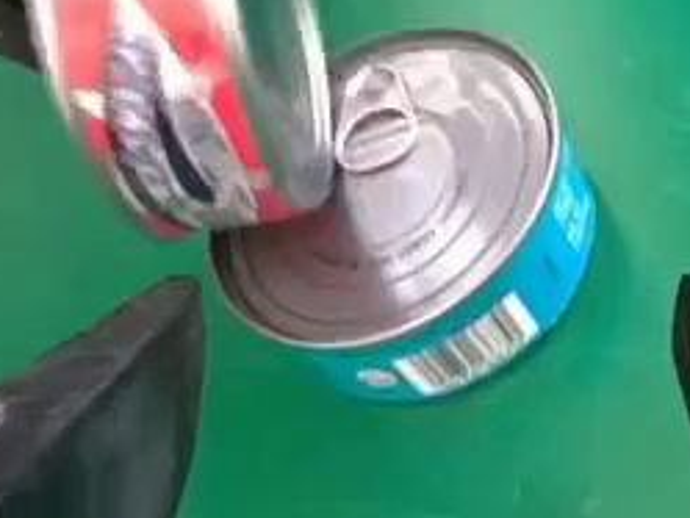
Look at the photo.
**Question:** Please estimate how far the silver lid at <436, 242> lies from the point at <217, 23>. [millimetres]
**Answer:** They're about 64 mm apart.

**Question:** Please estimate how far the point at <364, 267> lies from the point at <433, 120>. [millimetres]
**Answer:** They're about 37 mm apart.

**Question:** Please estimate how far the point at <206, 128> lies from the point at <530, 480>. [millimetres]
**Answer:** They're about 93 mm apart.

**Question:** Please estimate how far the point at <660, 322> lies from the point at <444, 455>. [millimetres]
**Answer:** They're about 53 mm apart.

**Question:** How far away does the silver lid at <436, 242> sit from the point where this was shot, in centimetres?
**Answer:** About 18.1 cm from the camera.

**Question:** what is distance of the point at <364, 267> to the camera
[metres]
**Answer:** 0.184 m.

